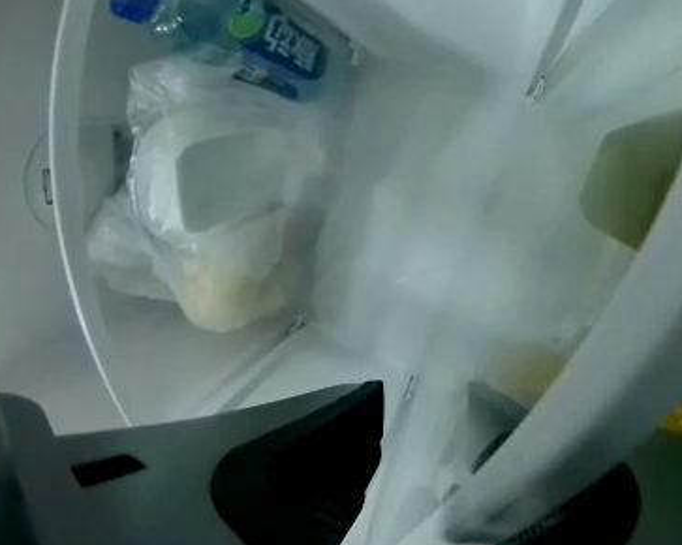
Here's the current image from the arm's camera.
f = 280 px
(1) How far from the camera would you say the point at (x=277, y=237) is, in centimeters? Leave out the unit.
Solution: 31.0
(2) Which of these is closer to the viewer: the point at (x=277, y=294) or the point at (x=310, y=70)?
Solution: point at (x=310, y=70)
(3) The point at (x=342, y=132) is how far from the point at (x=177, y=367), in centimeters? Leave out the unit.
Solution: 35.2
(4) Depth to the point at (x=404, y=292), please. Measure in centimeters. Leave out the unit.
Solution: 35.9
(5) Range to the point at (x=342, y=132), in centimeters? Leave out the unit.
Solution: 32.3
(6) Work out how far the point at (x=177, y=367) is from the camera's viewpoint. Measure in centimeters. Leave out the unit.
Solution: 35.1
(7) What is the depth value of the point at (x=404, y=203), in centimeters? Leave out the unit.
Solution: 31.6
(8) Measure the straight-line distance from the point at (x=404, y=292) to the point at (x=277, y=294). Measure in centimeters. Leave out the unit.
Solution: 15.9
